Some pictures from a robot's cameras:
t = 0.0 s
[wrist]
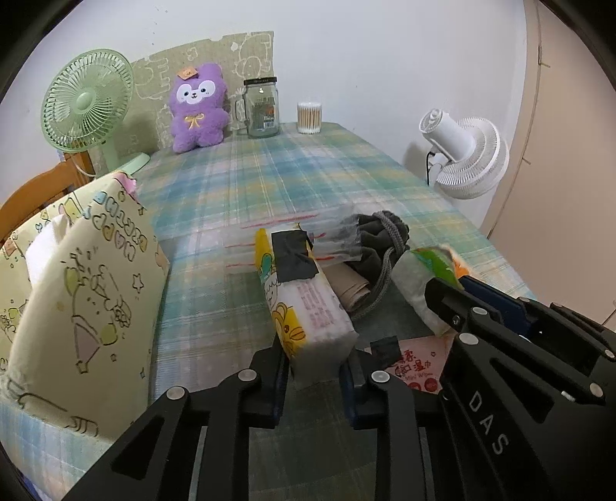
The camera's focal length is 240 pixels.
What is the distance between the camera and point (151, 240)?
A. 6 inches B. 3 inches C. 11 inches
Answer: A. 6 inches
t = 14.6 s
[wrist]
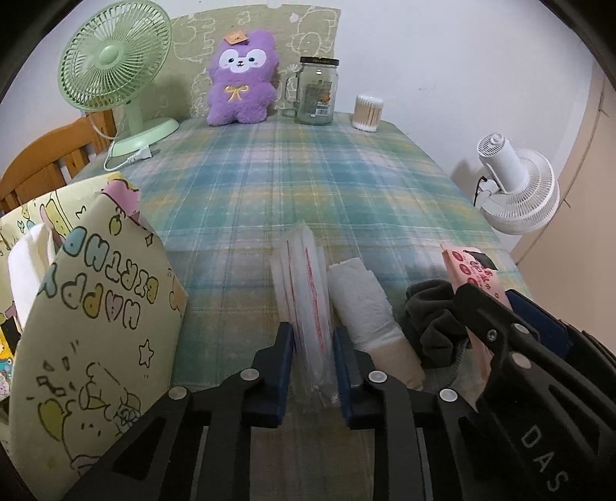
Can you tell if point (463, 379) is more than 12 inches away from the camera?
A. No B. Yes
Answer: A. No
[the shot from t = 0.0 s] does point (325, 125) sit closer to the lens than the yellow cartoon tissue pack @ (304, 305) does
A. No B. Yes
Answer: A. No
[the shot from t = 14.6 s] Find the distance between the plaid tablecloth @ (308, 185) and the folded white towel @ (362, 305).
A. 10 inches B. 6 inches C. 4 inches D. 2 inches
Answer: B. 6 inches
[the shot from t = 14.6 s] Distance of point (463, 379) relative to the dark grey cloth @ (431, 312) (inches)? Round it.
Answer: 2 inches
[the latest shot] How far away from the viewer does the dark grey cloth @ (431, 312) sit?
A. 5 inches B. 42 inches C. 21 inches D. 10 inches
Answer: A. 5 inches
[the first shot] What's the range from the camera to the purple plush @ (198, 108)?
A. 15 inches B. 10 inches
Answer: A. 15 inches
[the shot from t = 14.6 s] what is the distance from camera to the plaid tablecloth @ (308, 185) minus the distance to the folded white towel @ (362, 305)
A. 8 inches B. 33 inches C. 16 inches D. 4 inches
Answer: D. 4 inches
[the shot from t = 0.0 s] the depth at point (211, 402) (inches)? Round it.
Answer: 3 inches
